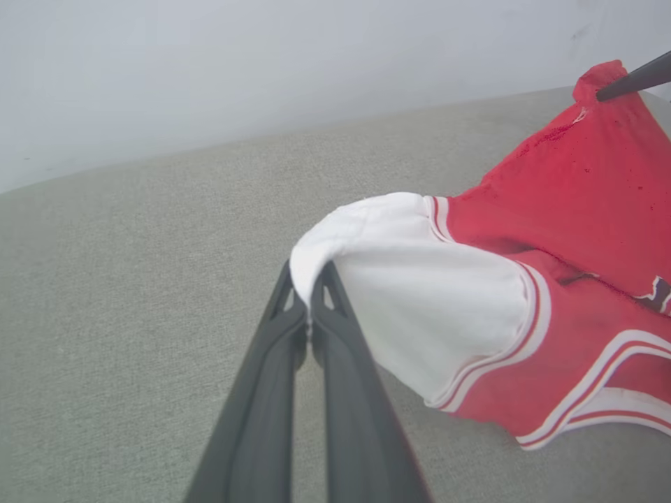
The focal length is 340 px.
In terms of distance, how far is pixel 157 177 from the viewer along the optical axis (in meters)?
0.41

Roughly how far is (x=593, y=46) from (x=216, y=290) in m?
0.96

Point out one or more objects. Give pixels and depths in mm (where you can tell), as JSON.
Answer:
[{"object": "garment", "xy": [582, 209]}, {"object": "pale wall", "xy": [226, 70], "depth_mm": 556}]

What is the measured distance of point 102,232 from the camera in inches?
13.41

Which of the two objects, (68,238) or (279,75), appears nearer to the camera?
(68,238)

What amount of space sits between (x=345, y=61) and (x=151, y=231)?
1.527 feet

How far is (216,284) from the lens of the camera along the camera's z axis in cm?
29.7

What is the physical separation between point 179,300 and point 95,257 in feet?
0.36

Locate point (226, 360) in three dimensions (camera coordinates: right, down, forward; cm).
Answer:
(-8.1, 8.2, 25.7)

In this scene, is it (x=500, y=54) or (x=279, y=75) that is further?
(x=500, y=54)

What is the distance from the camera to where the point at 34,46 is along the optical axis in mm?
453

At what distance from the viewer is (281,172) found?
1.310 feet

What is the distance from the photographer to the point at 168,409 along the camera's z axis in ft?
0.77

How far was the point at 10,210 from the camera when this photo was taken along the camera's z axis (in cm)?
37.9

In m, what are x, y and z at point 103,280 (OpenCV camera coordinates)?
(-0.210, 0.026, 0.301)

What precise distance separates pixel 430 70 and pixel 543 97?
0.744ft

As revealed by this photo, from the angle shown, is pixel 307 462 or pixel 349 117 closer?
pixel 307 462

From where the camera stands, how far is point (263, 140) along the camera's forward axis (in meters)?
0.45
